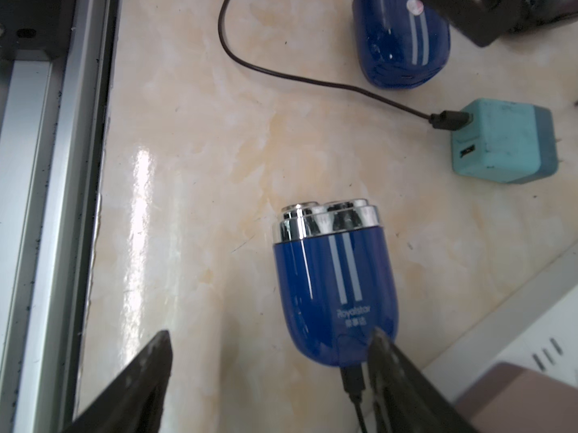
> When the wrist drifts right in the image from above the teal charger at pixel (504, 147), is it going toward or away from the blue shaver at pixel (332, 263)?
away from
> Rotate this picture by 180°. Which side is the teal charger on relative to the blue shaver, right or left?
left
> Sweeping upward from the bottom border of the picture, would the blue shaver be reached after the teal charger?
no
